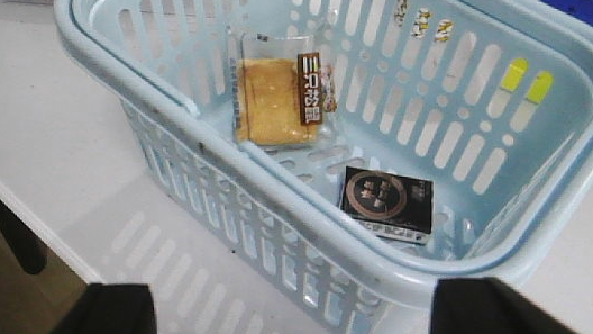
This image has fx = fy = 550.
**Question:** which one is more distant the snack packet at pixel [281, 78] or the light-blue basket at pixel [476, 91]
**Answer:** The snack packet

**Question:** What's the grasp width for the snack packet at pixel [281, 78]? Answer in cm.
**Answer:** 8.8 centimetres

**Question:** If you stretched a string from the light-blue basket at pixel [476, 91] straight to the snack packet at pixel [281, 78], how long would it be? Answer in cm.
**Answer:** 15.6 centimetres

